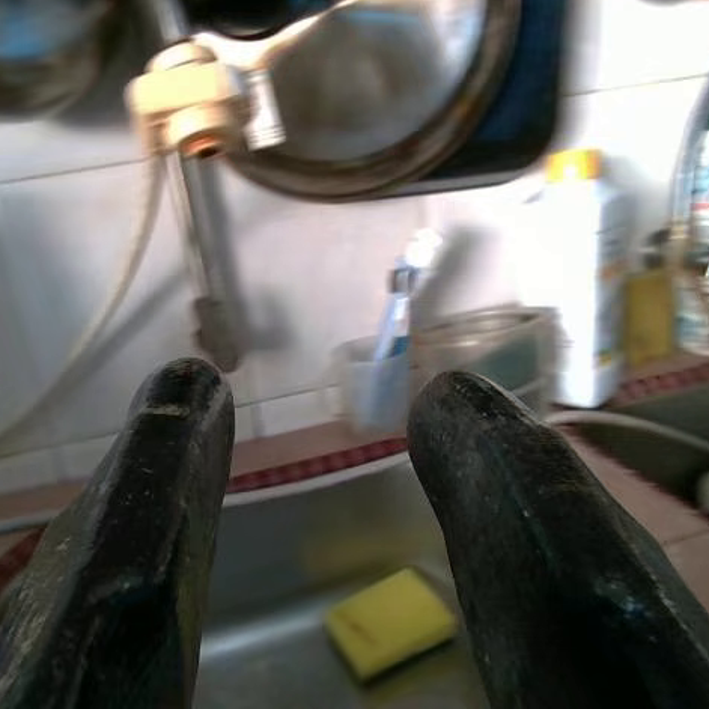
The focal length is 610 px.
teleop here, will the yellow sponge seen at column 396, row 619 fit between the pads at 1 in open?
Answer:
no
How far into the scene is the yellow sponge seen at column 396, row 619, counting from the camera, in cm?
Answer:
That's 52.2 cm.
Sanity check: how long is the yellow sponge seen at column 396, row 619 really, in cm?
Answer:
About 9.9 cm, I think.
